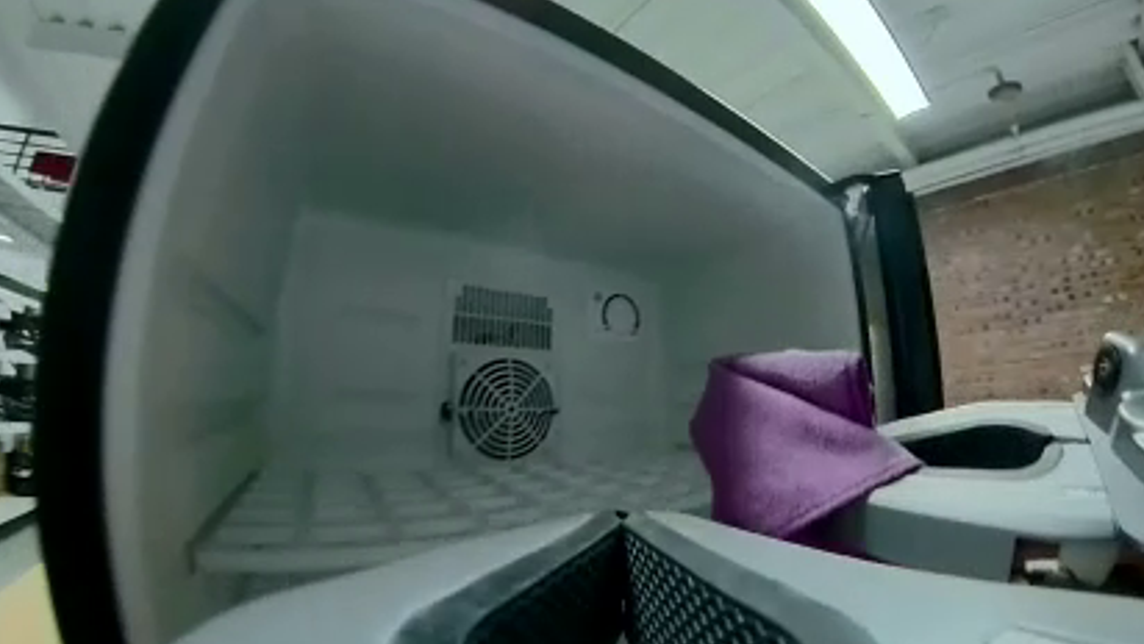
- Jaw opening for the round fan grille?
- 7.9 cm.
- Along the viewing direction, how far away is the cloth at (784, 434)?
- 14.5 cm.
- Guess how far the round fan grille is from the lens.
- 32.2 cm.
